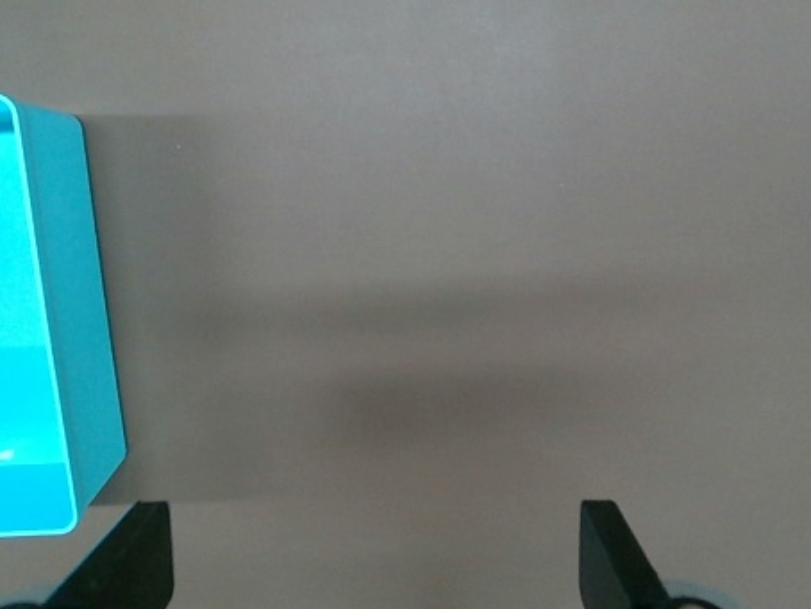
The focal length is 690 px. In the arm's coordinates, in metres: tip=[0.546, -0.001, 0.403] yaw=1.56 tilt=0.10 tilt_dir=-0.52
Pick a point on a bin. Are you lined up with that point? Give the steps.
Bin: at (74, 297)
Spot straight below the gripper: (434, 237)
Offset right in the image ~ -0.273 m
Offset up in the image ~ -0.034 m
Image right, in the arm's axes = (cos(yaw), sin(yaw)) = (cos(1.56), sin(1.56)) = (0.011, 1.000)
Image up, in the arm's axes = (-sin(yaw), cos(yaw)) = (-1.000, 0.011)
Move = offset right * image right + offset up * image up = -0.273 * (0.011, 1.000) + (-0.034) * (-1.000, 0.011) = (0.031, -0.273) m
New position = tip + move = (0.546, -0.001) + (0.031, -0.273) = (0.577, -0.274) m
Distance to move = sqrt(0.031**2 + (-0.273)**2) = 0.275 m
Lined up (within 0.02 m)? 0.275 >= 0.02, so no
